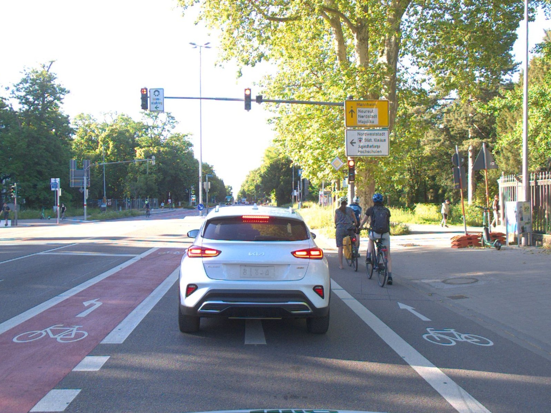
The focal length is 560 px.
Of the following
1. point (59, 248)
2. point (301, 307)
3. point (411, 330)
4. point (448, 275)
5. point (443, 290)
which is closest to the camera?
point (301, 307)

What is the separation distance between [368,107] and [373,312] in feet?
50.6

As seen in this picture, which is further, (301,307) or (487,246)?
(487,246)

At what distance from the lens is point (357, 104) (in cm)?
2234

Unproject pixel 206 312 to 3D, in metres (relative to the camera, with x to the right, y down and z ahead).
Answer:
(-0.75, 1.11, 6.11)

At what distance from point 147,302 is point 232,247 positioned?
317 cm

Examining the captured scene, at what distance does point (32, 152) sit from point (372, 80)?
1871 inches

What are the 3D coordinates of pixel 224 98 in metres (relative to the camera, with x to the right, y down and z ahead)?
(-2.08, -4.18, 22.53)

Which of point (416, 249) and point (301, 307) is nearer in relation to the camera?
point (301, 307)

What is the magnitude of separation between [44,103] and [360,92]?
1857 inches

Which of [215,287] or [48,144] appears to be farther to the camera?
[48,144]

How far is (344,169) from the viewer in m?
27.2

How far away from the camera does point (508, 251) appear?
49.5ft

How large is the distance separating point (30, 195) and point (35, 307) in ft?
186

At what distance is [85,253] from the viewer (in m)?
16.4

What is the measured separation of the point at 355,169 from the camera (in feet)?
86.0

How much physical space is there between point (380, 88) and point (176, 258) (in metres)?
15.2

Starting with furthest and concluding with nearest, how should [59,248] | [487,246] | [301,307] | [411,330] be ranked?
[59,248], [487,246], [411,330], [301,307]

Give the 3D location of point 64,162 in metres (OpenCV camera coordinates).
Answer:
(-25.43, -5.10, 66.56)

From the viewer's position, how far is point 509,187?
60.0ft

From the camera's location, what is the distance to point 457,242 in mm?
17251

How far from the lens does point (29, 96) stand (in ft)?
199

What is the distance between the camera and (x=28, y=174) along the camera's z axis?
61.8m
